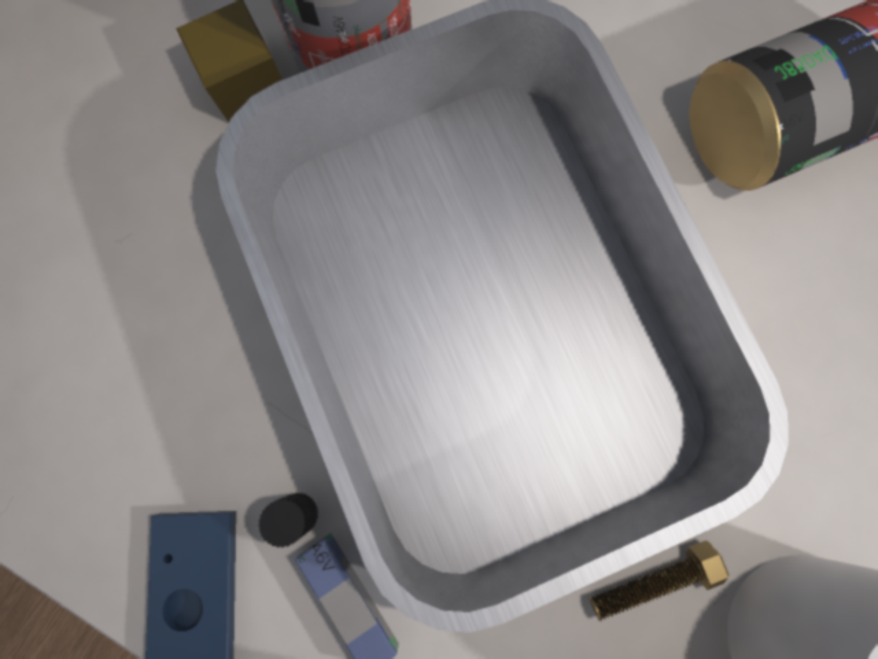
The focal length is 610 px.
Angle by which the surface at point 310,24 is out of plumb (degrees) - 0 deg
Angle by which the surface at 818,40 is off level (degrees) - 28 deg
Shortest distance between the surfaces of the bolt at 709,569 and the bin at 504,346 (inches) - 0.8 inches
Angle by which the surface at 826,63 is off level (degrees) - 3 deg
